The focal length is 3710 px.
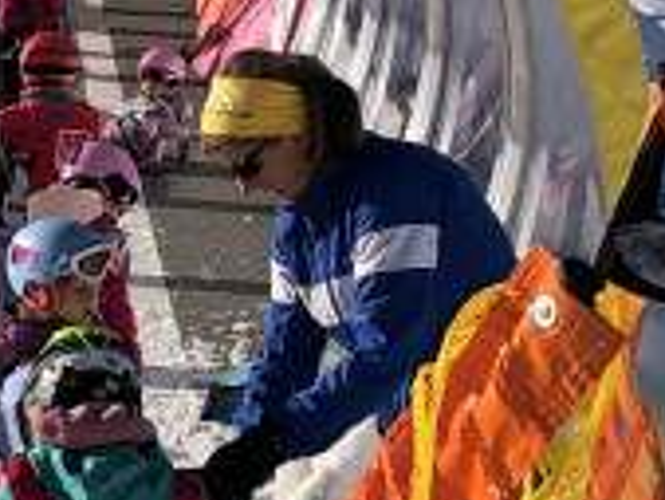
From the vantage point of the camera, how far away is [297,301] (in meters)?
7.12

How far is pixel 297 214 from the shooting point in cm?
706

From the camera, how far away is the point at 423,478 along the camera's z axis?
4.42 metres

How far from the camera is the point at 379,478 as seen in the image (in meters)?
4.80

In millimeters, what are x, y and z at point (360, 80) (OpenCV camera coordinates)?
(98, -632, 13959)

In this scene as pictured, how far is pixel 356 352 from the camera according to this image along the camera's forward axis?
6.89m

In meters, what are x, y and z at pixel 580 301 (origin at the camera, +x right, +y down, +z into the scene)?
(0.29, 0.06, 4.46)

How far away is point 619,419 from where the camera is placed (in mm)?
4681

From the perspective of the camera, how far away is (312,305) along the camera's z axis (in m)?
7.09

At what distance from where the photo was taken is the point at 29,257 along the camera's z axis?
7481mm

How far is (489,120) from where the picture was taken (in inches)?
478
